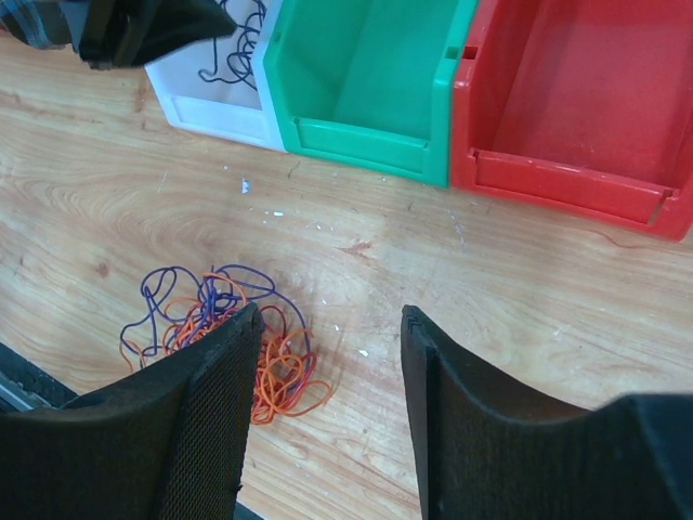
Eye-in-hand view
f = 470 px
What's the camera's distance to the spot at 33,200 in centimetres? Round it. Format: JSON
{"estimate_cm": 50}
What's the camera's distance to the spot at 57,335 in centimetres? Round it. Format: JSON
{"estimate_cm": 45}
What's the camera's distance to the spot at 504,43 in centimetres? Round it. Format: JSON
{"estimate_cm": 25}
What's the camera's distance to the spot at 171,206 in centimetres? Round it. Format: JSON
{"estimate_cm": 41}
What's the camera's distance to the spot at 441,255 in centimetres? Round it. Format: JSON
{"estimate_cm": 30}
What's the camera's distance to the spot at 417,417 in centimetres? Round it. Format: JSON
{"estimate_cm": 11}
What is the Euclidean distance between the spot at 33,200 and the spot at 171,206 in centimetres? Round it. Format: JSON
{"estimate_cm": 21}
